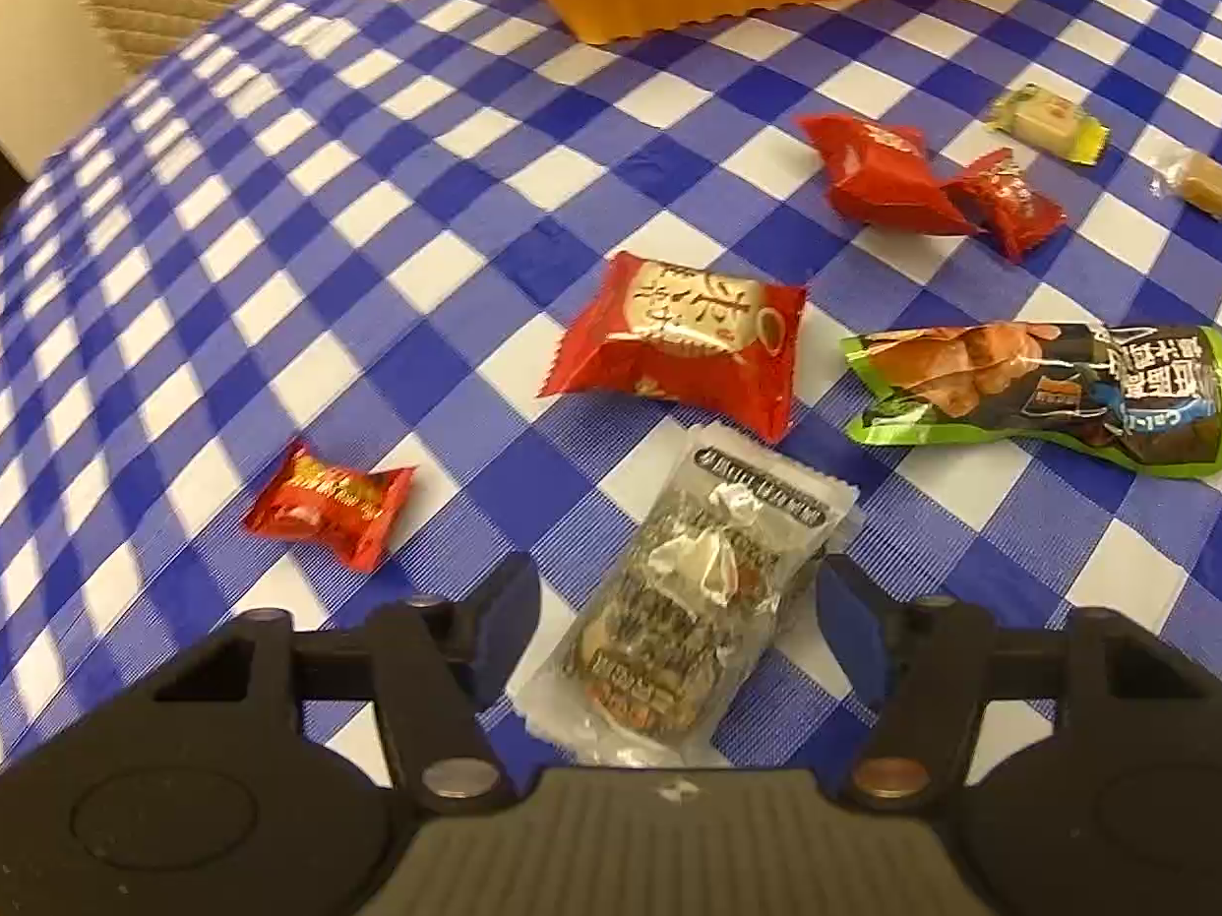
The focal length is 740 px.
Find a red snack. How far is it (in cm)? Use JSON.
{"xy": [676, 333], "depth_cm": 17.8}
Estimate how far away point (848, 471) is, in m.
0.186
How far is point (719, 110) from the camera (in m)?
0.262
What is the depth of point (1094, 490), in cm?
17.1
